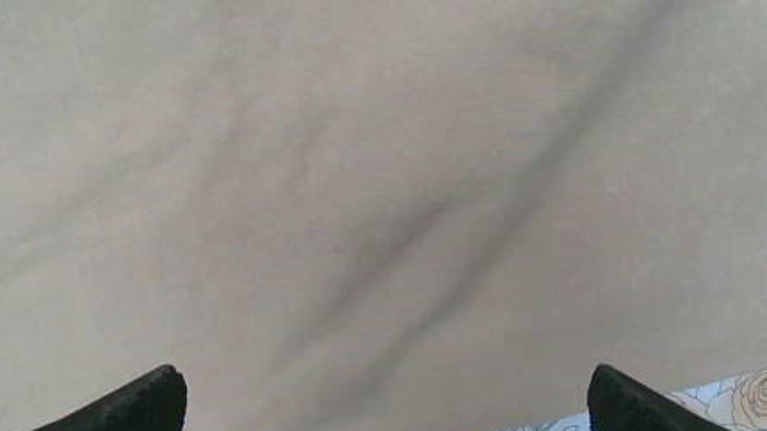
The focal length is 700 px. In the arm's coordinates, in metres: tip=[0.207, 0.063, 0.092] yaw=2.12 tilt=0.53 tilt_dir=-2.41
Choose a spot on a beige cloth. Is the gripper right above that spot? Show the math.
Beige cloth: at (383, 143)
Where the gripper would land: (415, 263)
Offset right in the image ~ -0.011 m
Offset up in the image ~ 0.038 m
Image right, in the arm's axes = (cos(yaw), sin(yaw)) = (cos(2.12), sin(2.12)) = (-0.522, 0.853)
Image up, in the arm's axes = (-sin(yaw), cos(yaw)) = (-0.853, -0.522)
Move = offset right * image right + offset up * image up = -0.011 * (-0.522, 0.853) + 0.038 * (-0.853, -0.522) = (-0.027, -0.029) m
Goal = tip + move = (0.207, 0.063) + (-0.027, -0.029) = (0.180, 0.034) m
Distance to move = sqrt((-0.027)**2 + (-0.029)**2) = 0.040 m
Lined up (within 0.02 m)? 0.040 >= 0.02, so no
